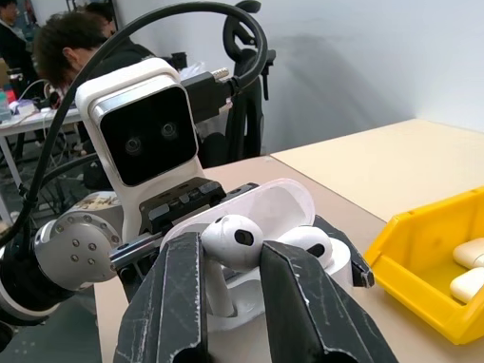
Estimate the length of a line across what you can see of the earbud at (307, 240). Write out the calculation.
Real span ≈ 1.4 cm
Opposite edges: (290, 230), (331, 254)
Apparent span = √((331 - 290)² + (254 - 230)²) = 48 px
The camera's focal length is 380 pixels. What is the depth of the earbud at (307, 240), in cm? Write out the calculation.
Depth = focal length · real span / apparent span = 380 · 1.4 / 48 = 11.1 cm
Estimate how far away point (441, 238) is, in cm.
37.9
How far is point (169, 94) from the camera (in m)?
0.158
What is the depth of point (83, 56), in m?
1.119
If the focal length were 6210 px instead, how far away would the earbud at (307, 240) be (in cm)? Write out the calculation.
Depth = focal length · real span / apparent span = 6210 · 1.4 / 48 = 181.1 cm
